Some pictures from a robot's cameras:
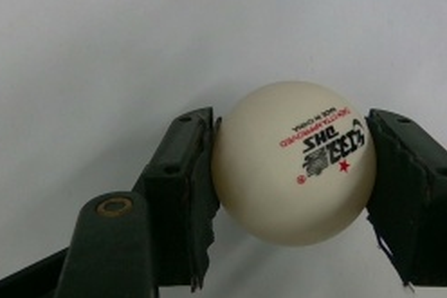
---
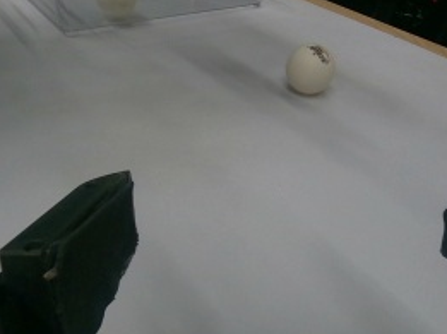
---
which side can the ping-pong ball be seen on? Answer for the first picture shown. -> right
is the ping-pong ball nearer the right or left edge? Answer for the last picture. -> right
